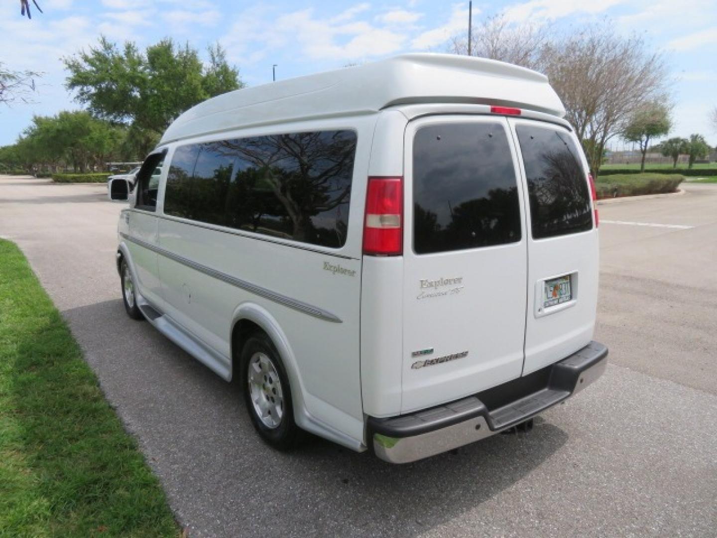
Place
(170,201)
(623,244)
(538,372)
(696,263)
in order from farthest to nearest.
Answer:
(623,244)
(696,263)
(170,201)
(538,372)

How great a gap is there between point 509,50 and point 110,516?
2438 centimetres

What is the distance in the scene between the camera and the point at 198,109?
172 inches

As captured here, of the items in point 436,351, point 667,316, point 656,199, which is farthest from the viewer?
point 656,199

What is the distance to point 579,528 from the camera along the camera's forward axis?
251 centimetres

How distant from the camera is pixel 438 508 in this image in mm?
2678

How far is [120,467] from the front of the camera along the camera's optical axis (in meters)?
2.98

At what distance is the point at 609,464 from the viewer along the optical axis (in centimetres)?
305

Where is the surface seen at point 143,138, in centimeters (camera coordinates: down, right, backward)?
(-1169, -1929, -4416)

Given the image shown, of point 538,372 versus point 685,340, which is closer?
point 538,372

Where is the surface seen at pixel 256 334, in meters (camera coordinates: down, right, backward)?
(0.44, -0.68, -3.28)

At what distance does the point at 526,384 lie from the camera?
9.75ft

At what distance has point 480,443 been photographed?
330 centimetres

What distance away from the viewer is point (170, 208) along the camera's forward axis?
448cm

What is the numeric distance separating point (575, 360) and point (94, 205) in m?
25.9

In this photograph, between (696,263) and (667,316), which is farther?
(696,263)

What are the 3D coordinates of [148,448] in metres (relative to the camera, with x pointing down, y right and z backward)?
(1.18, -1.39, -3.25)

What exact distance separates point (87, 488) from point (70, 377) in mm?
1750

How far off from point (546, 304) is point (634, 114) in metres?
24.9

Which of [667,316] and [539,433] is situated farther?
[667,316]

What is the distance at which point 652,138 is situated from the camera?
48.8 m

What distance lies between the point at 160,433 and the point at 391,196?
2420 mm

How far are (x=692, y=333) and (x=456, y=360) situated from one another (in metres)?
4.24
